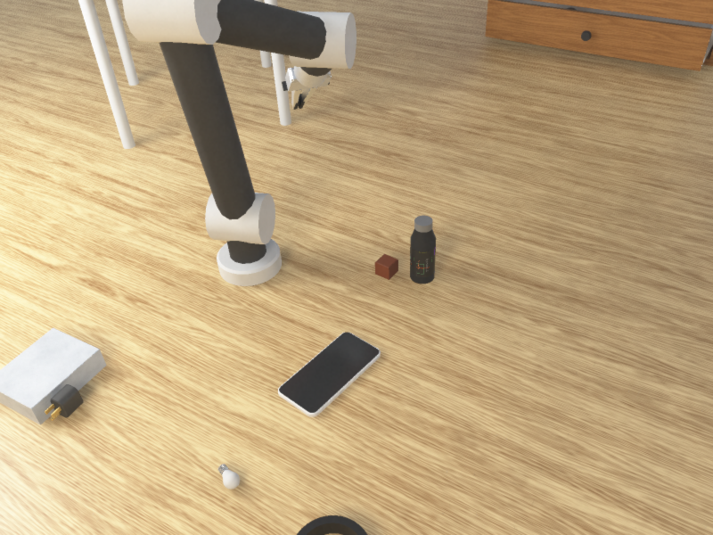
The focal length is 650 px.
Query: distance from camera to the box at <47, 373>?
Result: 0.954 meters.
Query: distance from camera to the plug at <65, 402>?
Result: 0.919 meters.
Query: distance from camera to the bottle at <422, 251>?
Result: 1.081 meters.
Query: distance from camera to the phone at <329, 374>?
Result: 0.967 meters.
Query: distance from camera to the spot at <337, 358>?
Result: 0.990 meters.
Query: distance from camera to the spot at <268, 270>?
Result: 1.137 meters.
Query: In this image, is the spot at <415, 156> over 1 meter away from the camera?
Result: Yep.
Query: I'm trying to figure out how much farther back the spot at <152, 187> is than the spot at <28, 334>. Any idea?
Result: 0.339 meters.
